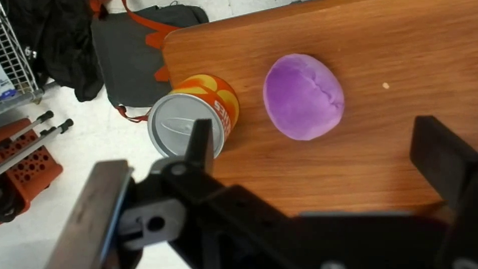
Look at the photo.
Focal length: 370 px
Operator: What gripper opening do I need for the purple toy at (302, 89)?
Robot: 5.7 centimetres.
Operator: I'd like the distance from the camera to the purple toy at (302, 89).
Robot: 26.4 centimetres.
